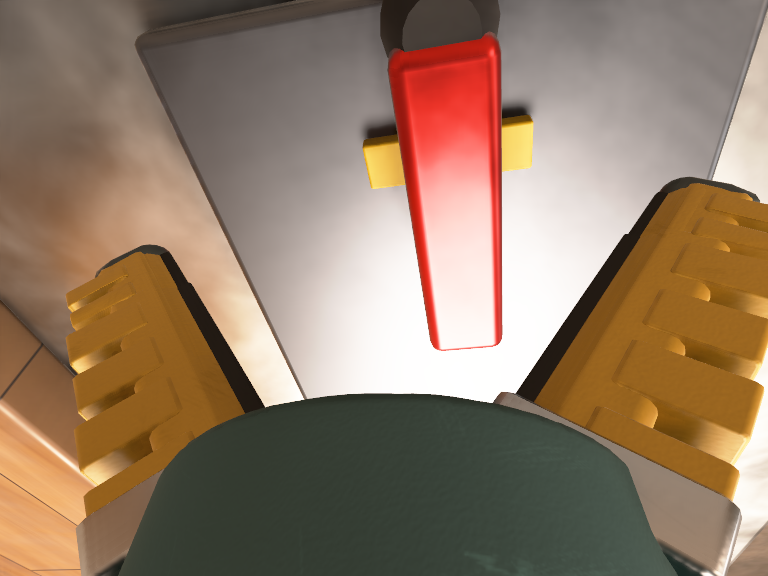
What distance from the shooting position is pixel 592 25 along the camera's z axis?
12.8 cm

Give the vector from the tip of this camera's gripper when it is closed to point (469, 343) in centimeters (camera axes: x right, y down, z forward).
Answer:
(2.3, 2.4, 3.2)

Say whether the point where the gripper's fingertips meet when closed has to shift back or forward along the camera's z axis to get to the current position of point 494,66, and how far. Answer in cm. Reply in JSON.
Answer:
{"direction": "back", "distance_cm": 2.3}

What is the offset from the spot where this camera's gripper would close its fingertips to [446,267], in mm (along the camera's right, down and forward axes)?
(13, 0, 11)

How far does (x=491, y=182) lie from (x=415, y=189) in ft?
0.060

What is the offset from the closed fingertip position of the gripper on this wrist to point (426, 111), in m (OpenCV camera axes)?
(0.004, -0.032, -0.017)

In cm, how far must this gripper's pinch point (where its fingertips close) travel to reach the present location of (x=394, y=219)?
5.8

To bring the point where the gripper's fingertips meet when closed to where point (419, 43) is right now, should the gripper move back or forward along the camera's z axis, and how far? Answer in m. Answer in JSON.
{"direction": "back", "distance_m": 0.024}

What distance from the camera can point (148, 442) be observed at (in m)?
0.071

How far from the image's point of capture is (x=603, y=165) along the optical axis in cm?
15.5

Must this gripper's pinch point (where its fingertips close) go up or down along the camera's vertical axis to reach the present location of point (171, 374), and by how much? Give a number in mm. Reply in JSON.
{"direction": "down", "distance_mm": 21}

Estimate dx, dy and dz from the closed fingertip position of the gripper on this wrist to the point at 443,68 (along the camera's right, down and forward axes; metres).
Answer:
(0.007, -0.039, -0.023)

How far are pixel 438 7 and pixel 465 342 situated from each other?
0.313 feet

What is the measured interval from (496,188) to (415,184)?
20 millimetres

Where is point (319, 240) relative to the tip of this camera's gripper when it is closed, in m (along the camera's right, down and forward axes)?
(-0.030, -0.012, 0.063)

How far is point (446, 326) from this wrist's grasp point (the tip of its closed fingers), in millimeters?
36

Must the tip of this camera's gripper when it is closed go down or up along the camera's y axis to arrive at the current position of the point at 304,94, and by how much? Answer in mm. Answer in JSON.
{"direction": "up", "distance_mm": 54}

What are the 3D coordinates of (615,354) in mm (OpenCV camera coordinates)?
(33, 10, 66)

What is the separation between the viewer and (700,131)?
0.146 metres

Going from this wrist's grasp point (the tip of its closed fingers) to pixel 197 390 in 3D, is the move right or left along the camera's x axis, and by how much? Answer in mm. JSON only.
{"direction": "left", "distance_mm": 35}
